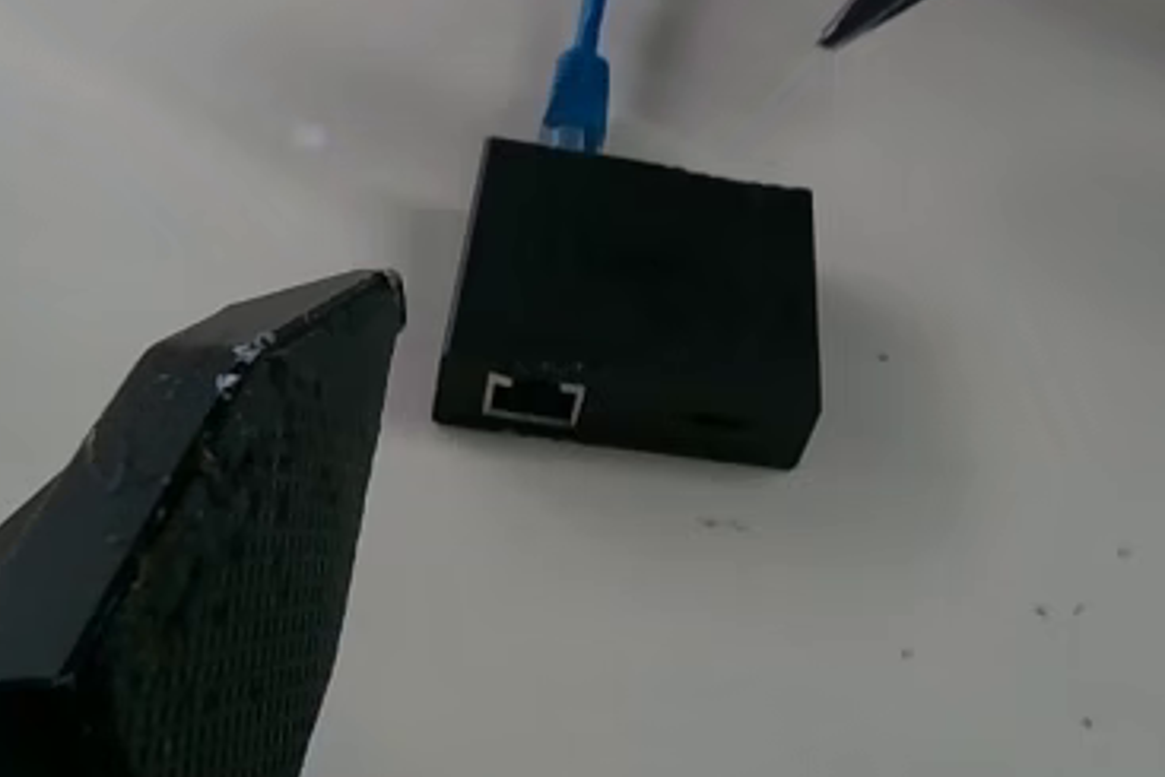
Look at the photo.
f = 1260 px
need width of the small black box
5.2cm
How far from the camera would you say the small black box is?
18.1cm
